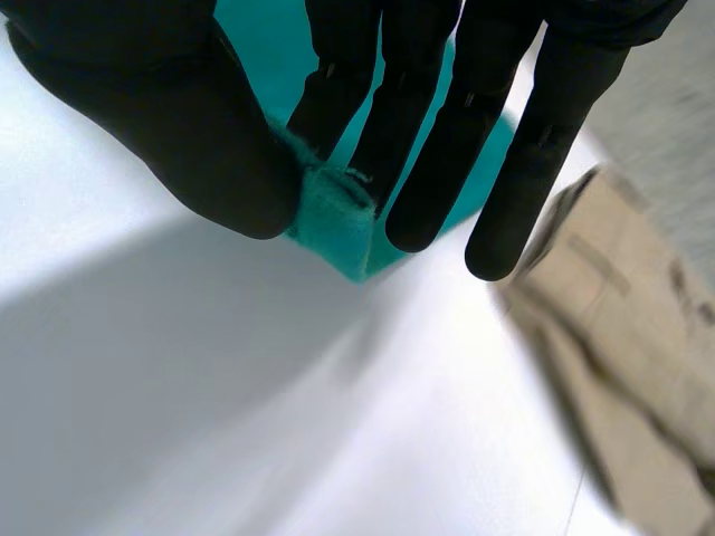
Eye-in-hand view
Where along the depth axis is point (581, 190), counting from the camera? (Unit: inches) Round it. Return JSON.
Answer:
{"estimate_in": 13}
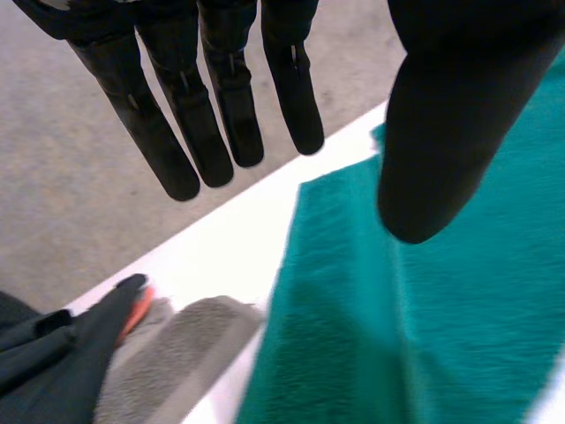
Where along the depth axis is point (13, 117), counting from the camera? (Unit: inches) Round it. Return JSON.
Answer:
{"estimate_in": 20}
